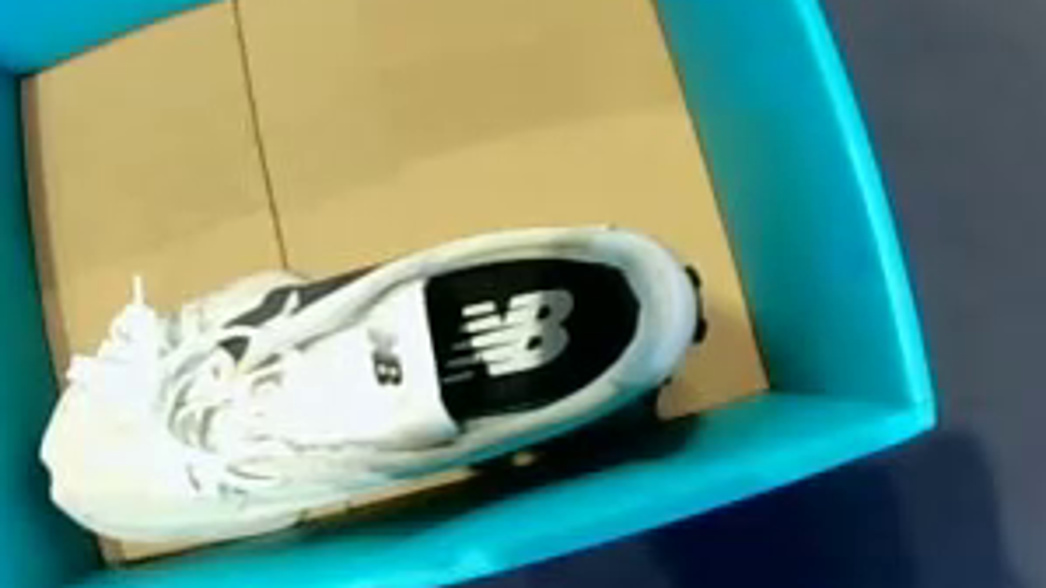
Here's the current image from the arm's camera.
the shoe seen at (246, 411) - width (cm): 7
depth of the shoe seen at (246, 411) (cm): 24
